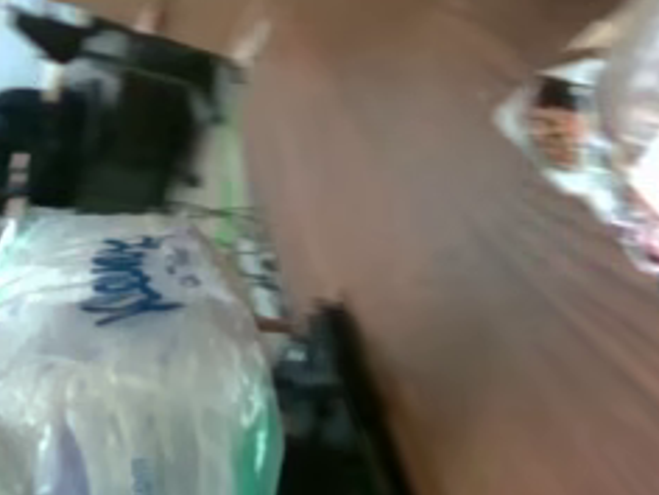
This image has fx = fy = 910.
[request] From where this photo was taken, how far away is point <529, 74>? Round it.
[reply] 51 cm.
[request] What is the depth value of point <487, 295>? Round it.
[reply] 49 cm.
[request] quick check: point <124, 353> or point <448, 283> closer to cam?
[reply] Point <124, 353>.
